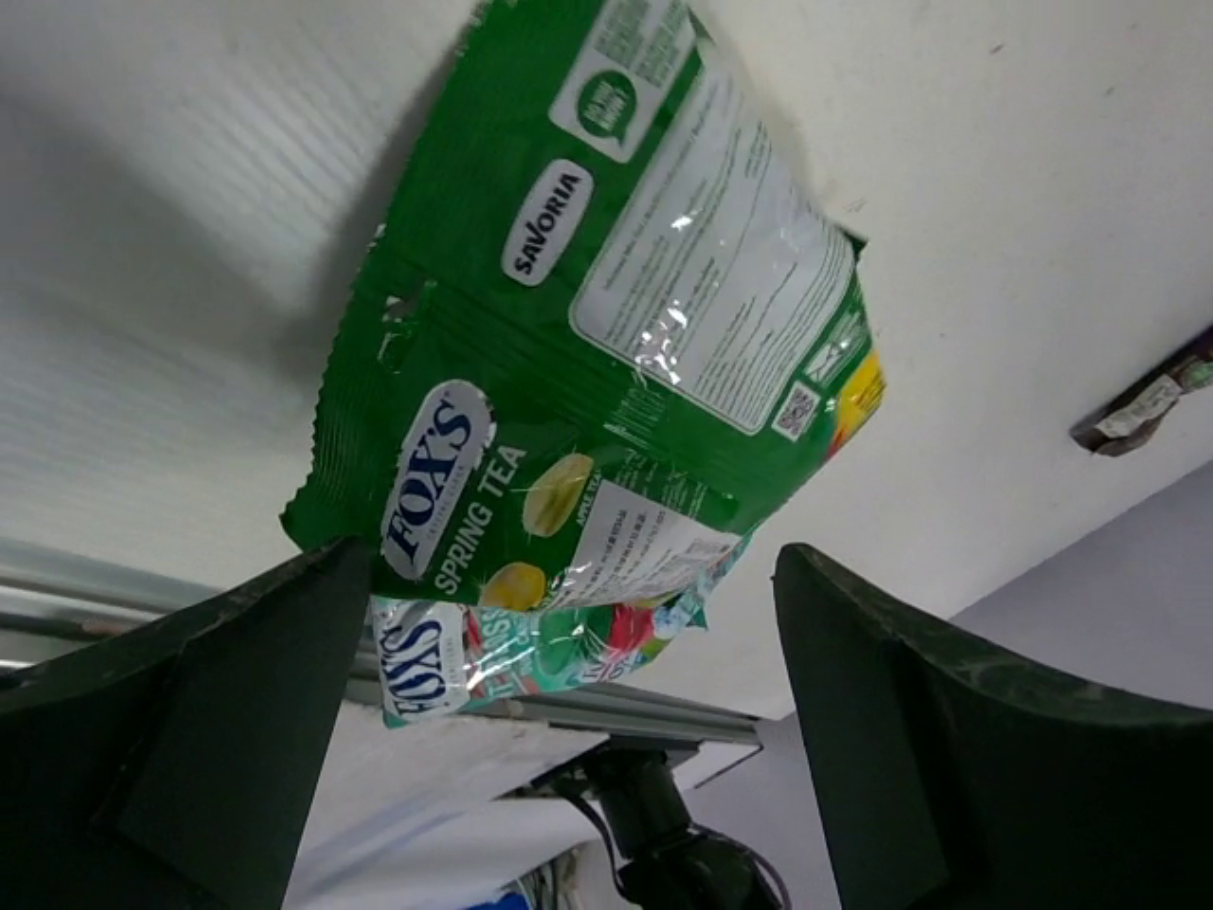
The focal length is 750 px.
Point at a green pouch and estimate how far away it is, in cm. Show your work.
Position in the image: (603, 355)
Endpoints: (499, 606), (734, 79)
Apparent size = sqrt((734 - 499)**2 + (606 - 79)**2) = 577 px
True size ~ 10.5 cm
Distance = focal length * true size / apparent size = 750 * 10.5 / 577 = 13.6 cm
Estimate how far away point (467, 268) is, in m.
0.127
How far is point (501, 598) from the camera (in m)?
0.143
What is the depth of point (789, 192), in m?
0.142
